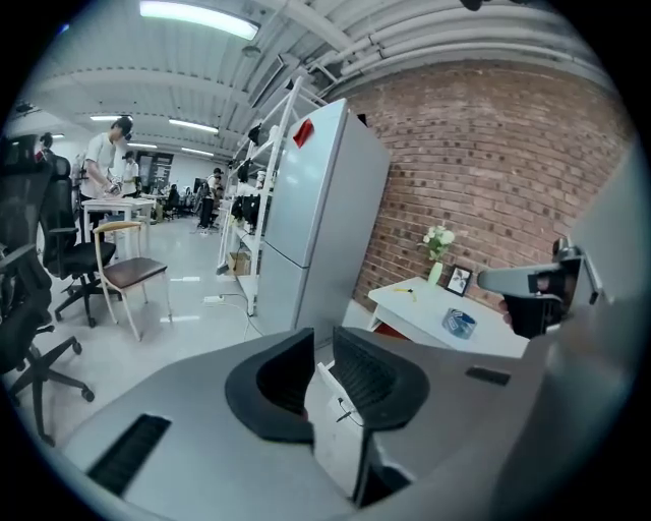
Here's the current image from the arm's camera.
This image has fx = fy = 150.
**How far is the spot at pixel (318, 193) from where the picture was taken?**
Roughly 63.5 centimeters from the viewpoint.

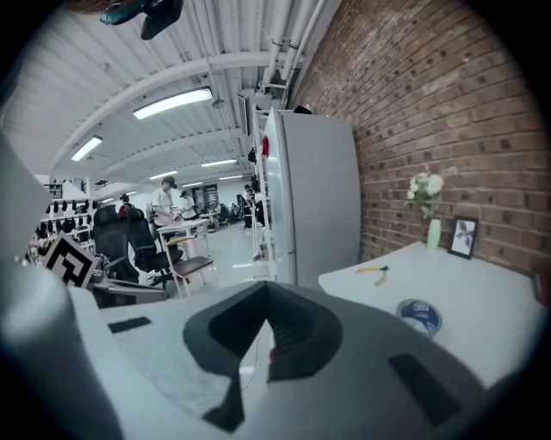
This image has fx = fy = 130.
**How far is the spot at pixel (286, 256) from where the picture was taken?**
Roughly 75.4 centimeters from the viewpoint.

